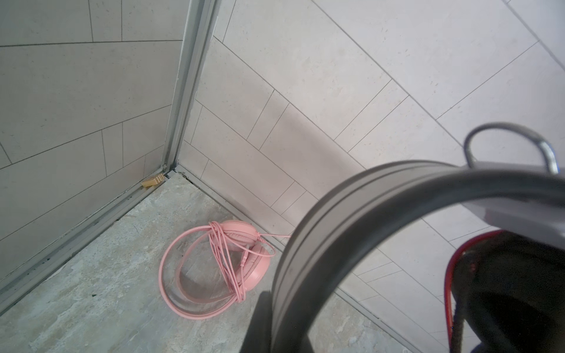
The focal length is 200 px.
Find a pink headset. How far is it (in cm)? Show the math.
Pixel: (234, 236)
Edges: (177, 237), (253, 287)
Apparent span = sqrt((253 - 177)^2 + (287 - 237)^2) = 91 px
True span: about 20.6 cm
Depth = focal length * true span / apparent span = 200 * 20.6 / 91 = 45.3 cm
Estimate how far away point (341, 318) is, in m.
0.577
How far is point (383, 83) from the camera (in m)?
0.318
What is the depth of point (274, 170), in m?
0.489
